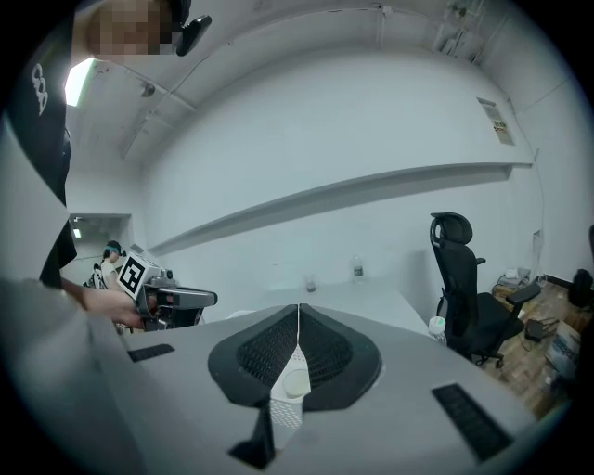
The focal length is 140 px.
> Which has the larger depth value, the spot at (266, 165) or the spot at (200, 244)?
spot at (200, 244)
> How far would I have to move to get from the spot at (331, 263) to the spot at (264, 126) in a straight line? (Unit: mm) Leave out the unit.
1266
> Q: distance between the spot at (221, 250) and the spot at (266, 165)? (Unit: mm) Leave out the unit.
964
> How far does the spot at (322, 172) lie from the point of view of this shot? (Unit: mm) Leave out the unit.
896
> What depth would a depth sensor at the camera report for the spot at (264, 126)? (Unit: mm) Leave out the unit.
989
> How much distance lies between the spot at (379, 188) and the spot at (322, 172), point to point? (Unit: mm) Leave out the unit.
456
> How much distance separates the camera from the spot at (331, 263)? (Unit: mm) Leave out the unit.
1074
